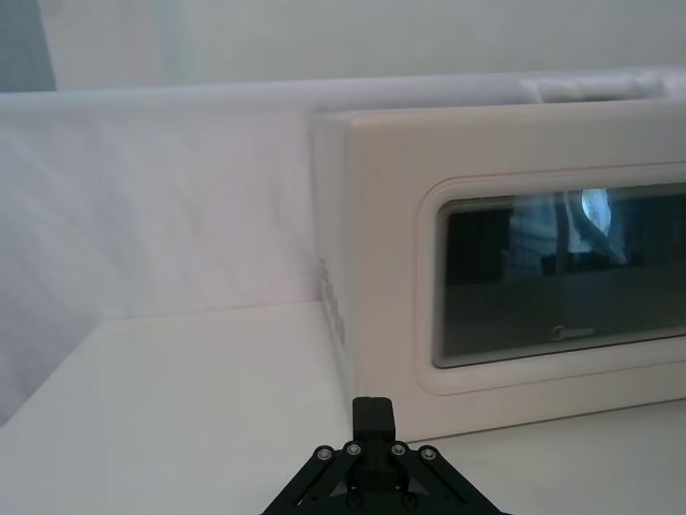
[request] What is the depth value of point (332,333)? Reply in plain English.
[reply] The camera is separated from point (332,333) by 48.6 cm.
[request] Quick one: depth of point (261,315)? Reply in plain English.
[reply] The z-distance from the camera to point (261,315) is 58.0 cm.
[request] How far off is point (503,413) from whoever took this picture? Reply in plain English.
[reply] The distance between the lens and point (503,413) is 34.1 cm.
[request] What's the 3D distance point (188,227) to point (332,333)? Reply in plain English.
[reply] The actual distance between point (188,227) and point (332,333) is close to 24.1 cm.
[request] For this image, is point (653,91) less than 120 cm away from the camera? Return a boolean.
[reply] true
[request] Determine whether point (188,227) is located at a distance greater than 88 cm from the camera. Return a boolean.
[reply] false
